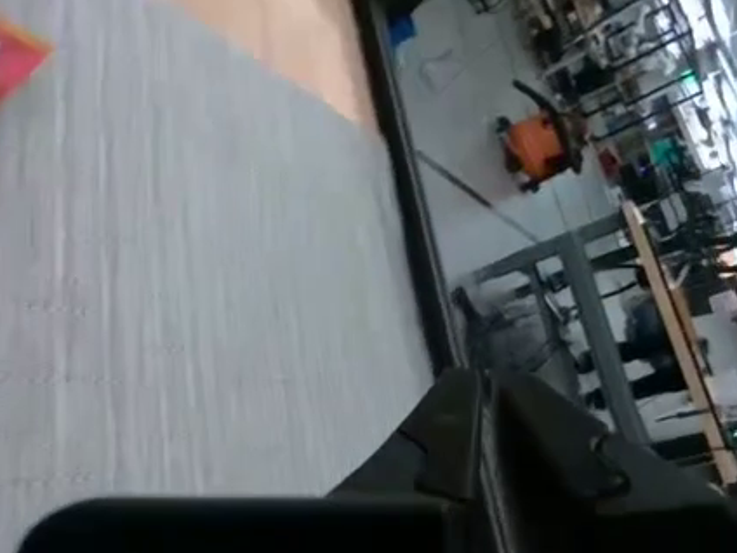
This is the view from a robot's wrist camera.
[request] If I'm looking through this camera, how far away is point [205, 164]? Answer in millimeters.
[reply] Approx. 273 mm.
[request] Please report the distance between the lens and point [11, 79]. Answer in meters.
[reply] Approx. 0.20 m.
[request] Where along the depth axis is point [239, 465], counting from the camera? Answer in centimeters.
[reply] Approx. 23 cm.
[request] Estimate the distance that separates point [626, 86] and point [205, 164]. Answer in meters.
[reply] Approx. 4.59 m.
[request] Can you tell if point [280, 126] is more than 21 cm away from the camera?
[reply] Yes.
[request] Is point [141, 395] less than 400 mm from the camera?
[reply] Yes.
